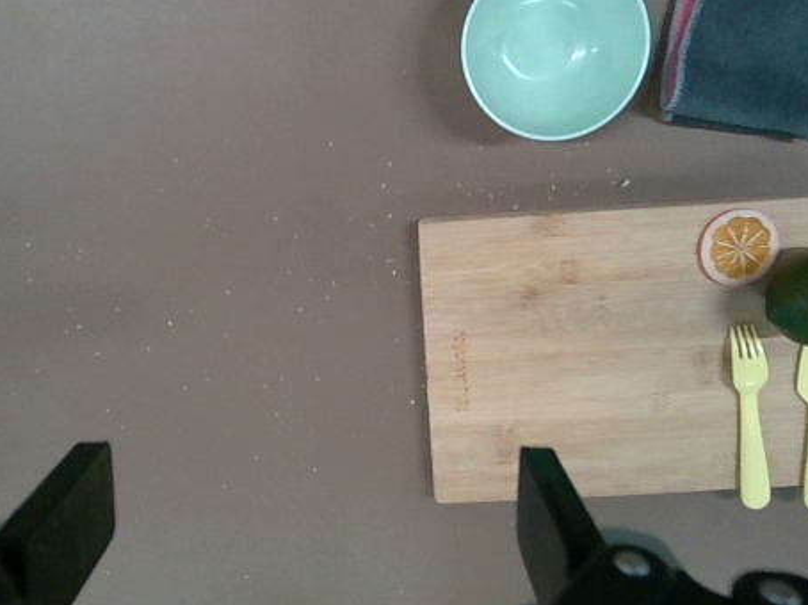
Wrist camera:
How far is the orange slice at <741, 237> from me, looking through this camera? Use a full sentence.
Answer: In this image, the depth of the orange slice at <741, 237> is roughly 49.7 cm.
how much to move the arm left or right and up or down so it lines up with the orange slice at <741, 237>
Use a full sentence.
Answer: Aiming the tool tip at the orange slice at <741, 237> without moving forward requires 28.5 cm right and 0.3 cm up.
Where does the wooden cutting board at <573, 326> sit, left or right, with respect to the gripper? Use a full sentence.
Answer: To grasp the wooden cutting board at <573, 326>, the jaws have to slide right.
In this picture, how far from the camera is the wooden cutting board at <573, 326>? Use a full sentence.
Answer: By my estimate, the wooden cutting board at <573, 326> is 51.8 cm from the camera.
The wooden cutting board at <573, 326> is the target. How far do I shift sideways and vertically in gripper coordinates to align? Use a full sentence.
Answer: The in-plane displacement from the gripper axis to the wooden cutting board at <573, 326> amounts to 16.9 cm right and 6.7 cm down.
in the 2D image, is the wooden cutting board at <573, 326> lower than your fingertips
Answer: No.
